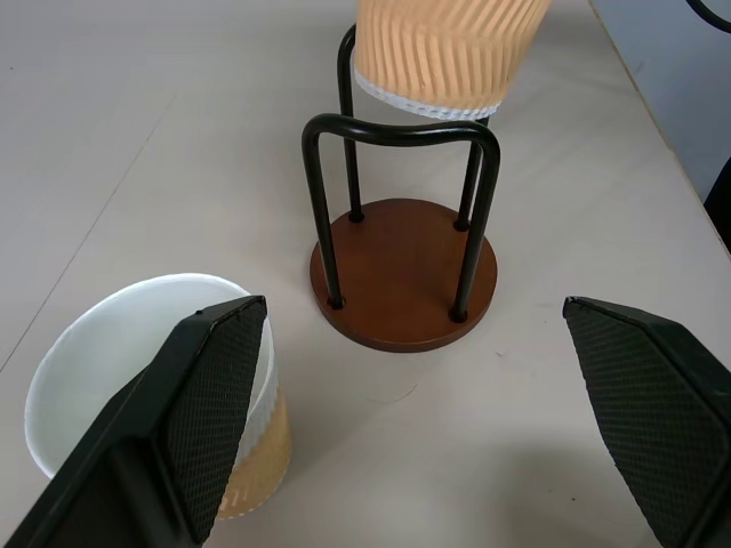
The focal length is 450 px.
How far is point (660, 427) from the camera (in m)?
0.071
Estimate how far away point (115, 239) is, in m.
0.292
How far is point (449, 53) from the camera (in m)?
0.150
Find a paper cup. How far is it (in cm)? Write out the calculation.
Location: (440, 59)
Opposite edges: (355, 59), (521, 59)
Size in the image = 521 − 355 = 166 px
Real size ≈ 6.1 cm
Depth = focal length × real size / size in the image = 450 × 6.1 / 166 = 16.5 cm
